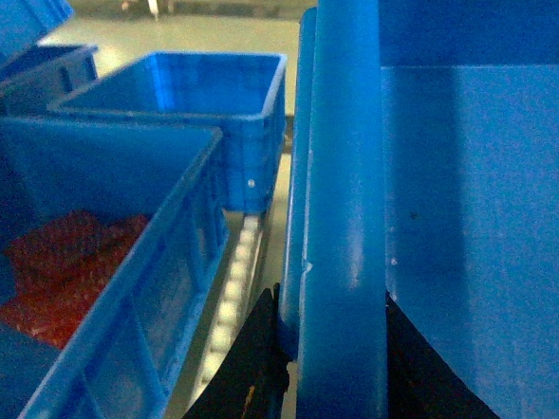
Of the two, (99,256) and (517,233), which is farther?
(99,256)

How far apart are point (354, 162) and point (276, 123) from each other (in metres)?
0.576

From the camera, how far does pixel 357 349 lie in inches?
2.60

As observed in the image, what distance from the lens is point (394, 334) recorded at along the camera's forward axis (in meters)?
0.077

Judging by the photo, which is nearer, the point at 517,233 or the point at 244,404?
the point at 244,404

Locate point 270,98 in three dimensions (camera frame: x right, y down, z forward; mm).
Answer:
(-13, -177, 610)

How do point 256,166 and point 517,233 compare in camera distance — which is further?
point 256,166

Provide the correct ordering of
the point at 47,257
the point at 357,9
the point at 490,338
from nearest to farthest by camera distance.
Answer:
the point at 357,9 → the point at 490,338 → the point at 47,257

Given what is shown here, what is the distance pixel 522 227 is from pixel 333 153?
8.20 inches

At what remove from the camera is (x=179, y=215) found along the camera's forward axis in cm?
35.9

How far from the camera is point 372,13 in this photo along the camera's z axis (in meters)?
0.098

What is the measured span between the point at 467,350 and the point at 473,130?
0.478 ft

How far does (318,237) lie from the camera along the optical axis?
7.6 cm

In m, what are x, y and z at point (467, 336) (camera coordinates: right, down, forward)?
(0.103, 0.070, 0.205)

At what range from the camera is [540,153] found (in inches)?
9.73

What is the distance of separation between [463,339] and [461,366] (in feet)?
0.048

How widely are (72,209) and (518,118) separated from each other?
21.84 inches

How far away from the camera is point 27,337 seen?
0.390m

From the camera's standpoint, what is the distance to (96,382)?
9.21 inches

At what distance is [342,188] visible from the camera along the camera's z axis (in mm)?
79

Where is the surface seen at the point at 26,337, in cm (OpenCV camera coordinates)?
(-25.4, 12.9, 39.1)

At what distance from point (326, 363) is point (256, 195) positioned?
1.661 feet

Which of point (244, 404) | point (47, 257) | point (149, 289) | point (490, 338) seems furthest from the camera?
point (47, 257)
